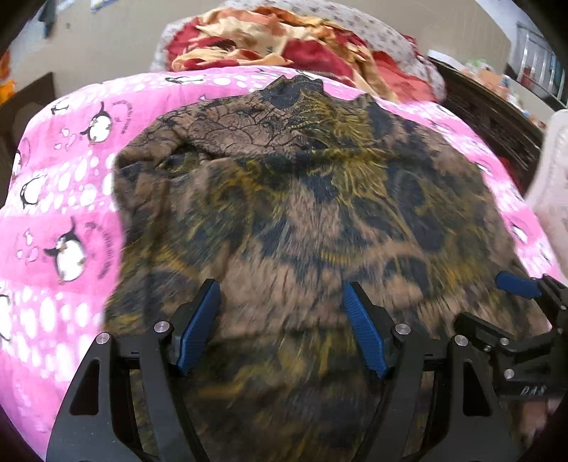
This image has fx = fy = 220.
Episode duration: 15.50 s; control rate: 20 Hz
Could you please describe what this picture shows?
A dark patterned cloth lies over a bright patterned fabric, with black gripper fingers with blue pads in front of it and more bundled fabric behind.

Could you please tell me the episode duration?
15.50 s

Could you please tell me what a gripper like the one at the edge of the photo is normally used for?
Grasping and holding objects.

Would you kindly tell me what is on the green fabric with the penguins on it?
The penguin fabric is pink, not green.

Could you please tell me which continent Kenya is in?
Kenya is in Africa.

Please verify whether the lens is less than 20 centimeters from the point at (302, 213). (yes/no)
Yes.

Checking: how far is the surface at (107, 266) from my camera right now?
11.5 centimeters or so.

